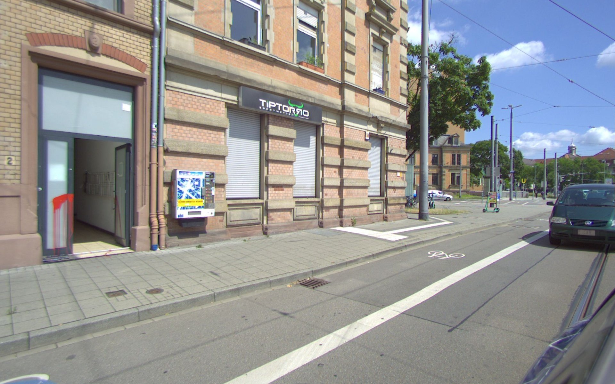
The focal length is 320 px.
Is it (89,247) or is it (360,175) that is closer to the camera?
(89,247)

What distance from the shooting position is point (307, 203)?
401 inches

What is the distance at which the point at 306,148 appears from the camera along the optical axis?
1033cm

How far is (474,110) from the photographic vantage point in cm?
1950

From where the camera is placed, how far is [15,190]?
5249 mm

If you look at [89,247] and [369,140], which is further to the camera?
[369,140]

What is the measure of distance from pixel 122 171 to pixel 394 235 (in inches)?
290

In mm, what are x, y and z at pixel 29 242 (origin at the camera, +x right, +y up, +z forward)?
(-4611, -874, 5350)

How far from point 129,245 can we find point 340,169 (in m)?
6.86

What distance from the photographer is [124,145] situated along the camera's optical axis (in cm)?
692

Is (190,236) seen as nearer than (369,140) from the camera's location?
Yes

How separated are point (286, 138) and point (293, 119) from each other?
663mm

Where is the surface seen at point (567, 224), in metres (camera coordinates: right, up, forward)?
(7.01, -0.92, 8.44)

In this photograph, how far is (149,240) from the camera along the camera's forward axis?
6.67m

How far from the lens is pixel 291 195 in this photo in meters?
9.55

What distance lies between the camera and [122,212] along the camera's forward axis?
705 centimetres

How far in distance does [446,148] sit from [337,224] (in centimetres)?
6762

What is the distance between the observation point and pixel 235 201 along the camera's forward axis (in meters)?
8.30

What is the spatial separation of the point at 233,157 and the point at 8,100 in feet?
14.6

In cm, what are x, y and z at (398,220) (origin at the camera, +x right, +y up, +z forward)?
(397, -127, 1329)

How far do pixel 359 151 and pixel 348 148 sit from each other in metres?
0.60

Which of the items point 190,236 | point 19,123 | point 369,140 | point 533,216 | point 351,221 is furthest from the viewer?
point 533,216

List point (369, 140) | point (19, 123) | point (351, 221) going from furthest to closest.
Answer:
point (369, 140)
point (351, 221)
point (19, 123)
